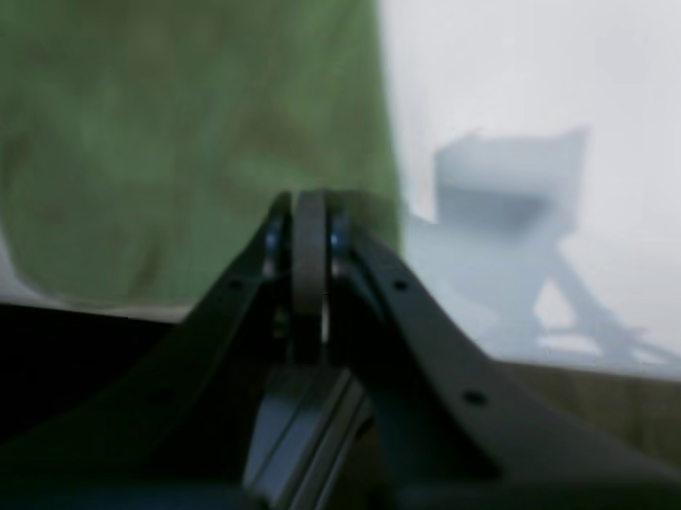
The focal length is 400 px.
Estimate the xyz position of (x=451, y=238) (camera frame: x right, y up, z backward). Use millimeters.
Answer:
(41, 6, -154)

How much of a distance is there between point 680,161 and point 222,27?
15.6 cm

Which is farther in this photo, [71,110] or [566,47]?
[71,110]

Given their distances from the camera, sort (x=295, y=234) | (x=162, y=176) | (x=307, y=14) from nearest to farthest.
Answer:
(x=295, y=234) → (x=307, y=14) → (x=162, y=176)

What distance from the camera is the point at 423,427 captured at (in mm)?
64

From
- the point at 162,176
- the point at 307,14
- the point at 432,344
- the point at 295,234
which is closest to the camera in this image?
the point at 432,344

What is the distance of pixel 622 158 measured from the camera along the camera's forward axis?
12.5cm

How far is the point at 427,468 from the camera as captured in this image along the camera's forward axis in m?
0.065

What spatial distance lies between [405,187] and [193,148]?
9.5 cm

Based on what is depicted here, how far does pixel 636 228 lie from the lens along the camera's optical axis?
5.22 inches

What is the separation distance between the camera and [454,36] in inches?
4.91

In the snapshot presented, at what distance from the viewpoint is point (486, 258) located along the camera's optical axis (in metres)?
0.154

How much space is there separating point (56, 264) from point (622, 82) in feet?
1.008

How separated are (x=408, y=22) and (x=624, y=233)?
0.317 ft

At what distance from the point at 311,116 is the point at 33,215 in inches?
8.05

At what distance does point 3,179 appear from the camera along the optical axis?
233mm

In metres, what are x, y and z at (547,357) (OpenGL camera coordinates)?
(0.082, -0.041, -0.164)

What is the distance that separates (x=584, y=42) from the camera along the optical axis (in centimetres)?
11.5

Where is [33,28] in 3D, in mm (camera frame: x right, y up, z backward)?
(-142, 105, -175)

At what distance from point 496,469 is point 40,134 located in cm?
25.5

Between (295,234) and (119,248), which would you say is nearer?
(295,234)

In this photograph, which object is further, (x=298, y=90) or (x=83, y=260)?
(x=83, y=260)

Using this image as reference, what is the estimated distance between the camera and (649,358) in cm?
15.1
